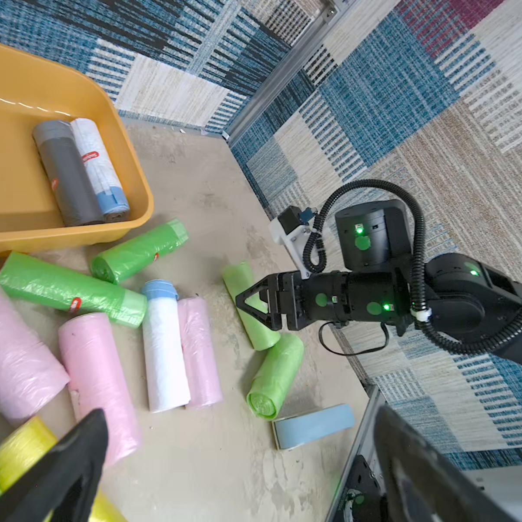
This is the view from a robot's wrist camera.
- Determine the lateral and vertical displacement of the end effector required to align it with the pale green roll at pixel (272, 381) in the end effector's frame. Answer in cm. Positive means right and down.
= 4.3, 26.0
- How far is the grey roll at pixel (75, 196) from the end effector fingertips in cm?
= 35.1
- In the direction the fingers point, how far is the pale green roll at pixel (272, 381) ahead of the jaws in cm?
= 23.8
